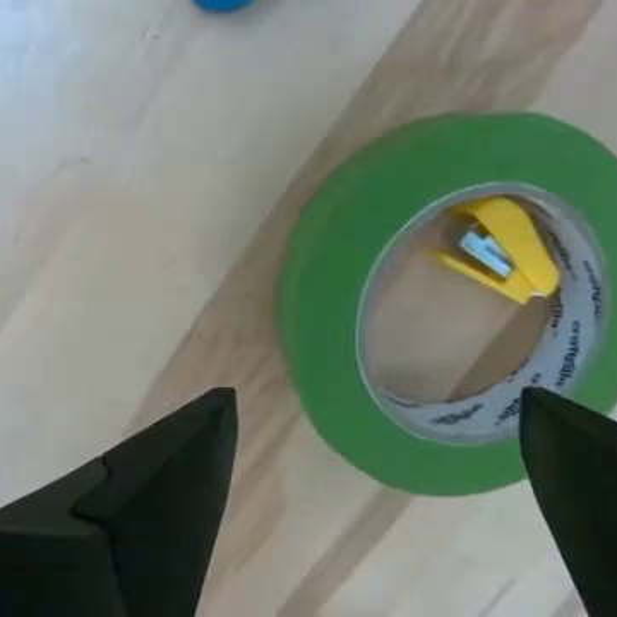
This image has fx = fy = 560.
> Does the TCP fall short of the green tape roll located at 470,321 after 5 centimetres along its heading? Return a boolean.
True
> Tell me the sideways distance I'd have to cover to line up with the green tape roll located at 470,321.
3.7 centimetres to the right to line up with the green tape roll located at 470,321.
